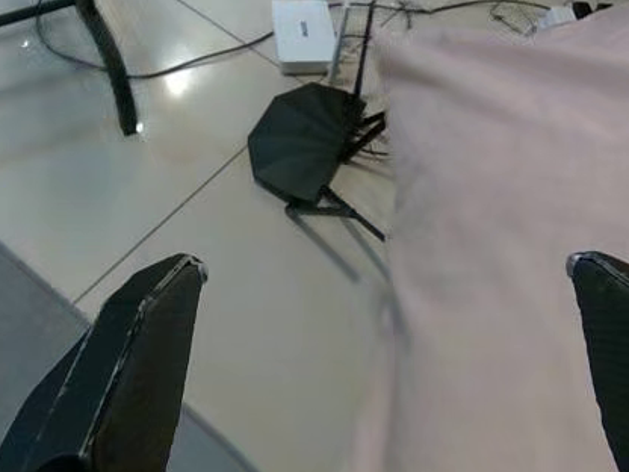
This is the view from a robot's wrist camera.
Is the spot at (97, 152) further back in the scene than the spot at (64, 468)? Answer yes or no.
yes
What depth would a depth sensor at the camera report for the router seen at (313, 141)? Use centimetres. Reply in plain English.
The estimated depth of the router seen at (313, 141) from the camera is 92.2 cm.
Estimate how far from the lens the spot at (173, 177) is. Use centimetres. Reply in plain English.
The z-distance from the camera to the spot at (173, 177) is 90.6 cm.
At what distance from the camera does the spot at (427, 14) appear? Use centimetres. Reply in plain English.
The image puts the spot at (427, 14) at a depth of 111.7 cm.
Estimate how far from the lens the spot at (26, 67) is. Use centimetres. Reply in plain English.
The spot at (26, 67) lies at roughly 97.7 cm from the camera.
